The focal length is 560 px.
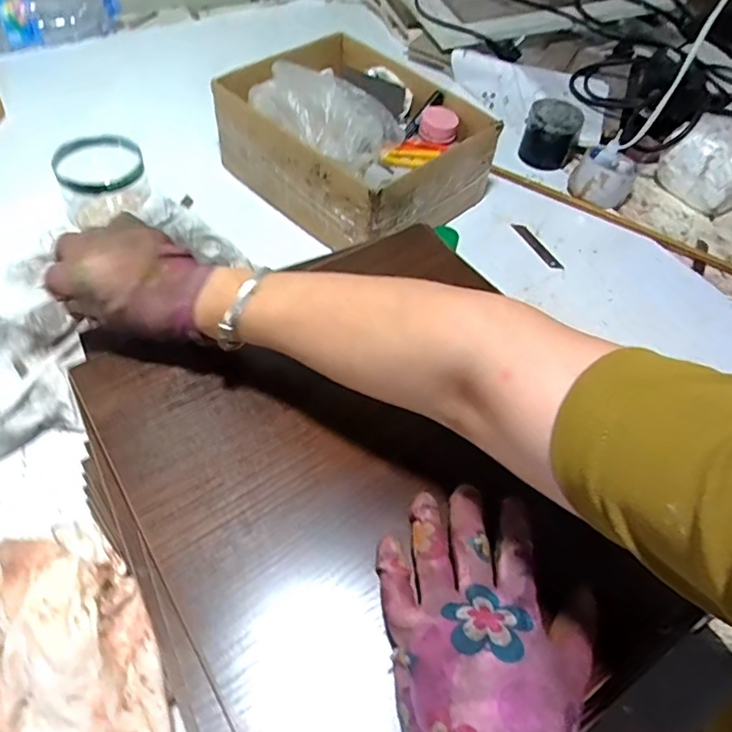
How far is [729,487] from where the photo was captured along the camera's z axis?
19.4 centimetres

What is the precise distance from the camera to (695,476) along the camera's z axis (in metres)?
0.205

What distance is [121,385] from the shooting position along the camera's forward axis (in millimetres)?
419

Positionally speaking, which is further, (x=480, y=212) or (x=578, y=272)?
(x=480, y=212)

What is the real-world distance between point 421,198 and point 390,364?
47.8 centimetres

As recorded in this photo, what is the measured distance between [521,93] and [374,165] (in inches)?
18.10

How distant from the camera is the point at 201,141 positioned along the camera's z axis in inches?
42.83

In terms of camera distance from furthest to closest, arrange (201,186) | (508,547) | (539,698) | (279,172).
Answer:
(201,186), (279,172), (508,547), (539,698)

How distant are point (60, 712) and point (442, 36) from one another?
119.3 centimetres

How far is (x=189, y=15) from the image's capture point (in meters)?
1.219

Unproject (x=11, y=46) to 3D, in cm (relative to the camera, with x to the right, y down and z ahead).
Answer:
(-64.3, -58.0, 101.0)

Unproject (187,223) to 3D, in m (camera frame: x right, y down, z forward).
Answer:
(-0.237, -0.189, 0.737)

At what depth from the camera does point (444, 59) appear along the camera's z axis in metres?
1.110

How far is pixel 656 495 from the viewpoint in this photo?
0.703ft

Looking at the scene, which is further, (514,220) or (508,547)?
(514,220)

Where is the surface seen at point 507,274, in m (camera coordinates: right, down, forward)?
(0.193, -0.125, 0.759)

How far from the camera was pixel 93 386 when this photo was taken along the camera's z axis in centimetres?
41.8

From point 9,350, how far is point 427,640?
506mm

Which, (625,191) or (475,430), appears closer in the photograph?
(475,430)

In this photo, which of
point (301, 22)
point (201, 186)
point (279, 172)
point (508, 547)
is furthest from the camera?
point (301, 22)

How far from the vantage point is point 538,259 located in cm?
78.4

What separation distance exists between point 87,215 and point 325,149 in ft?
1.103

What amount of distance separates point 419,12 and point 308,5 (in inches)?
11.11
